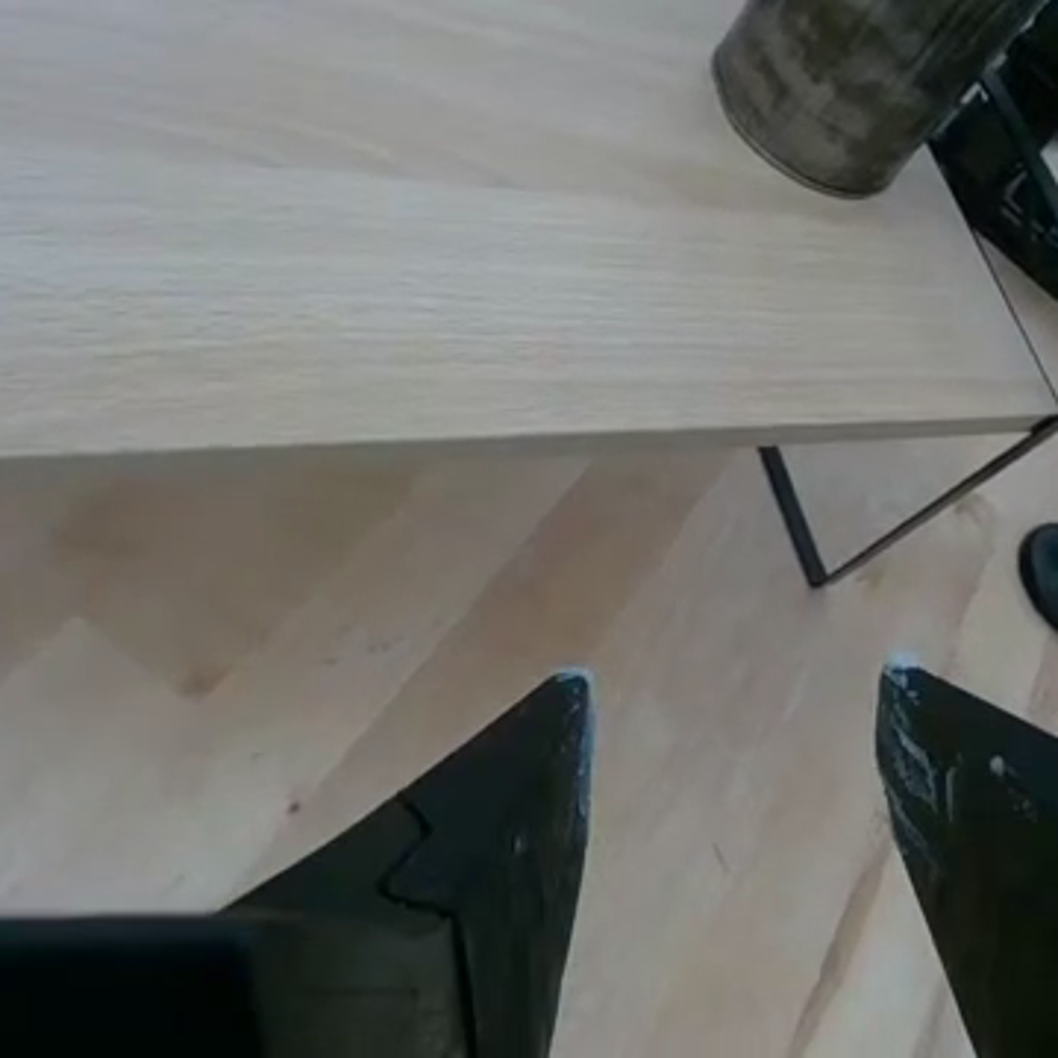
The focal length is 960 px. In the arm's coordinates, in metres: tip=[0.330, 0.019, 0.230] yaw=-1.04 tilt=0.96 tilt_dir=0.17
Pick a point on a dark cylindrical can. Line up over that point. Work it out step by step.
Dark cylindrical can: pixel (844, 74)
Spot straight below the gripper: (333, 946)
Offset right in the image ≈ 0.076 m
Offset up in the image ≈ 0.223 m
Image right, in the arm's axes = (cos(yaw), sin(yaw)) = (cos(-1.04), sin(-1.04)) = (0.506, -0.862)
Image up, in the arm's axes = (-sin(yaw), cos(yaw)) = (0.862, 0.506)
Move = offset right * image right + offset up * image up = 0.076 * (0.506, -0.862) + 0.223 * (0.862, 0.506) = (0.231, 0.047) m
Goal = tip + move = (0.330, 0.019) + (0.231, 0.047) = (0.561, 0.066) m
Distance to move = sqrt(0.231^2 + 0.047^2) = 0.236 m
Already lined up (within 0.02 m)? 0.236 >= 0.02, so no
